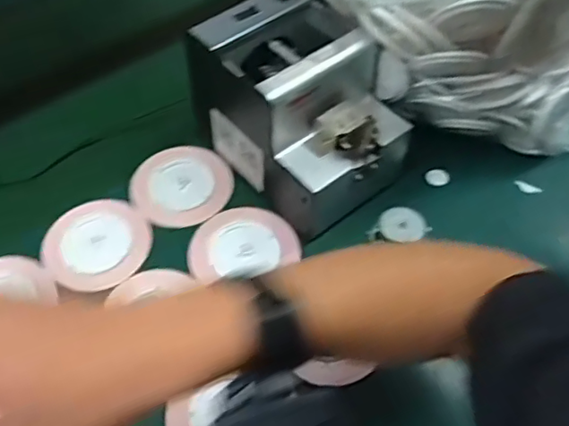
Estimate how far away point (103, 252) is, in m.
0.55
